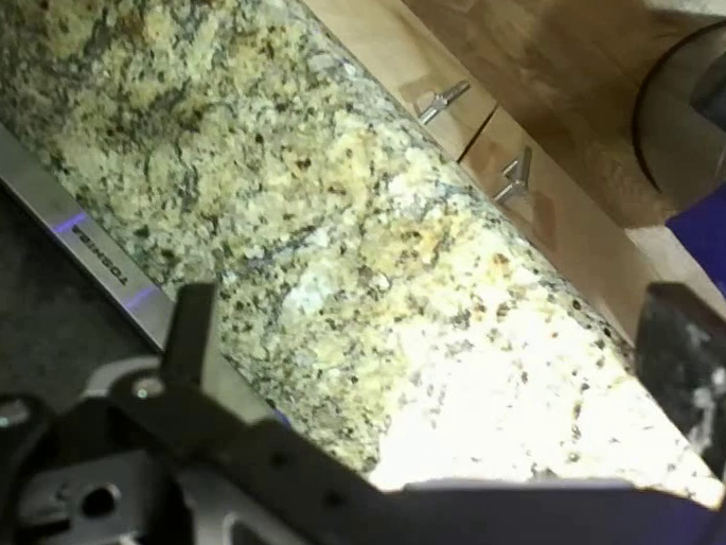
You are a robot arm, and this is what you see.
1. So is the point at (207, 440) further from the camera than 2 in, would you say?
Yes.
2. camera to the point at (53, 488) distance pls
About 4.2 in from the camera.
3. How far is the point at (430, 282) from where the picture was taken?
Estimated at 18.8 in.
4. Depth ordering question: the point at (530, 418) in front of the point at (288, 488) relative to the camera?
No.
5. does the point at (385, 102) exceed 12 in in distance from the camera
Yes.
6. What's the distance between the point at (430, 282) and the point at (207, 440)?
It comes to 15.2 in.
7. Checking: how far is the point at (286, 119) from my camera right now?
18.5 in, roughly.
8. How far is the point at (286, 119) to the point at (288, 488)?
Looks like 15.8 in.
